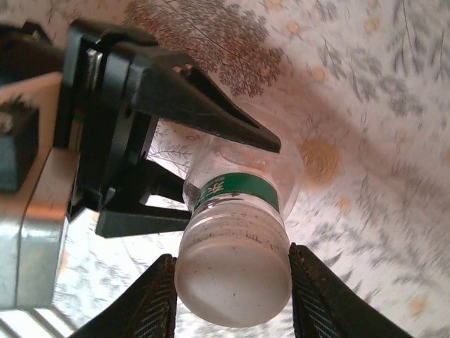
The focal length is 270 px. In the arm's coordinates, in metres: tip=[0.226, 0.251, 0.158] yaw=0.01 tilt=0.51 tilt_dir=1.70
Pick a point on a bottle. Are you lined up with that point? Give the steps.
Bottle: pixel (241, 189)
Where the gripper would land: (231, 263)
Error right in the picture ≈ 0.003 m
Error up in the picture ≈ 0.026 m
Picture right, in the arm's axes = (cos(yaw), sin(yaw)) = (cos(0.01), sin(0.01)) = (1.000, 0.010)
Picture up, in the arm's axes = (-sin(yaw), cos(yaw)) = (-0.010, 1.000)
Move = error right × picture right + error up × picture up = 0.003 × (1.000, 0.010) + 0.026 × (-0.010, 1.000) = (0.003, 0.026) m
Target = tip + move = (0.226, 0.251) + (0.003, 0.026) = (0.229, 0.277) m
Distance to move = √(0.003² + 0.026²) = 0.026 m
Lined up (within 0.02 m)? 0.026 ≥ 0.02, so no
